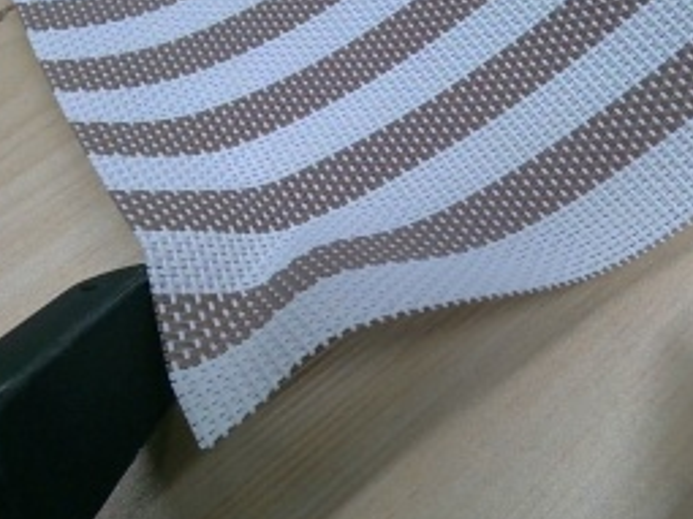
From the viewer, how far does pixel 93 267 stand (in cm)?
11.2

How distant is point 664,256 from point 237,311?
75mm

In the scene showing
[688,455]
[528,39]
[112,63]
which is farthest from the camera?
[112,63]

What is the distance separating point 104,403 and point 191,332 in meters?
0.02

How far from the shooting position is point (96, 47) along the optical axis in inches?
5.30

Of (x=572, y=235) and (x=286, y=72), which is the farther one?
(x=286, y=72)

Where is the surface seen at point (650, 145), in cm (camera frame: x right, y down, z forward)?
(5.3, -2.0, 9.7)

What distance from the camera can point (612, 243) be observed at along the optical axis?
0.10m

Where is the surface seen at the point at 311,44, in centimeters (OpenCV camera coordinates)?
(-0.7, -4.4, 12.2)

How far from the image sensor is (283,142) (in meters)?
0.11

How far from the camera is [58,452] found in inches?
2.56

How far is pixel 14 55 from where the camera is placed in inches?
5.40

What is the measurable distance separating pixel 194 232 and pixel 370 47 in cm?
5.3

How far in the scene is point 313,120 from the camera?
112mm

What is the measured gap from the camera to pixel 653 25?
11.1 centimetres

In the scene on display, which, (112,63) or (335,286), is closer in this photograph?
(335,286)

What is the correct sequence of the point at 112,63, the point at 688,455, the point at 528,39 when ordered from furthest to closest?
the point at 112,63 → the point at 528,39 → the point at 688,455

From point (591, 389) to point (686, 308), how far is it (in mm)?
24

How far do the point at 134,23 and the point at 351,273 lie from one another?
8.2cm

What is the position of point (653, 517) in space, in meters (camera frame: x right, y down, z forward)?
(0.047, 0.040, 0.087)

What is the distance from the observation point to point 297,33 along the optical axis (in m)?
0.12

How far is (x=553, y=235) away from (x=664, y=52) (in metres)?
0.04
